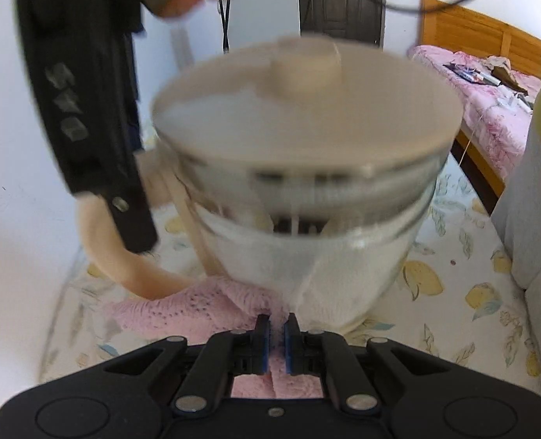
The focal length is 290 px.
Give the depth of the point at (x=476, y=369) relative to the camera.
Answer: I'd say 0.161 meters.
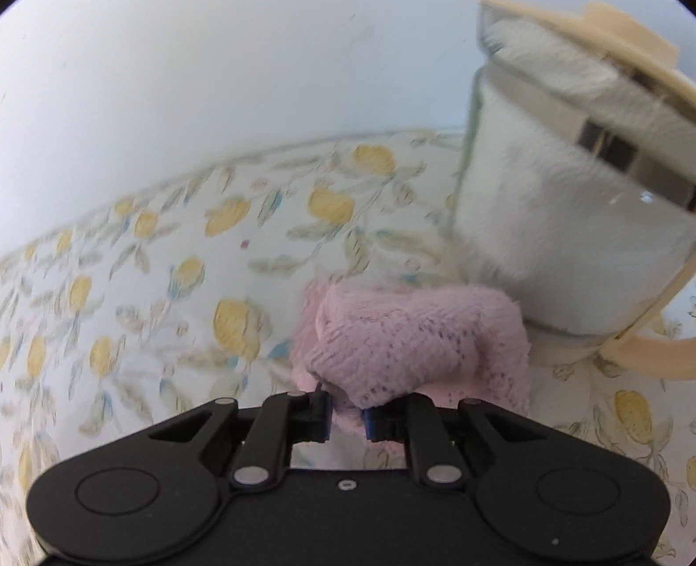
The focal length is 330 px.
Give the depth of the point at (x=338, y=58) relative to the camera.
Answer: I'd say 0.258 meters.
